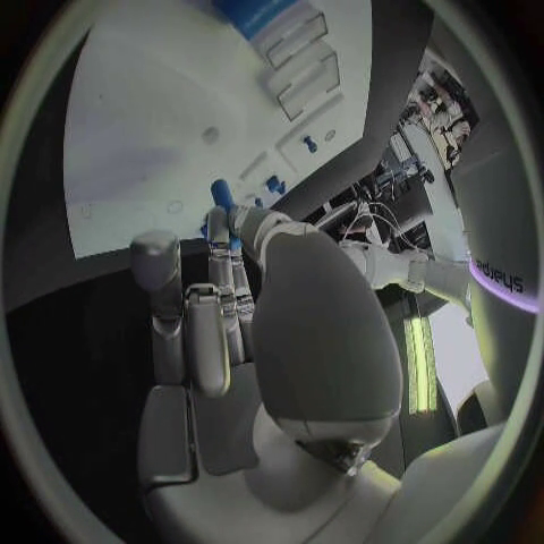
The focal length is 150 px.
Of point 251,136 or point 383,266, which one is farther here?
point 383,266

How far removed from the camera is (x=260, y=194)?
0.288 meters

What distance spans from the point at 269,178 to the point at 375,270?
0.327m

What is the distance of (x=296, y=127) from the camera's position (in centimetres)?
16.8

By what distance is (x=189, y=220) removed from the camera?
0.234 meters

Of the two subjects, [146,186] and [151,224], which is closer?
[146,186]

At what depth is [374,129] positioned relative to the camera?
238mm

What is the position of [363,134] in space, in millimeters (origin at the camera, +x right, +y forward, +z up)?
(208, 243, 239)

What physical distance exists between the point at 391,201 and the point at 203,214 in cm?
160.5

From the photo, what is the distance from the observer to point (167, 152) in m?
0.110

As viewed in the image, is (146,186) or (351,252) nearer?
(146,186)

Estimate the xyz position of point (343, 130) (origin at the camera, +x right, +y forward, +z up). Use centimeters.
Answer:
(13.5, 20.8, 20.0)

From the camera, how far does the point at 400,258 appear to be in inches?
14.41

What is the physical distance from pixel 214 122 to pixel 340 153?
11.73 inches

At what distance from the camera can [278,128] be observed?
0.526 ft

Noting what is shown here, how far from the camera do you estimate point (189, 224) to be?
24.6 cm

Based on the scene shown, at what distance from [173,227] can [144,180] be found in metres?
0.110
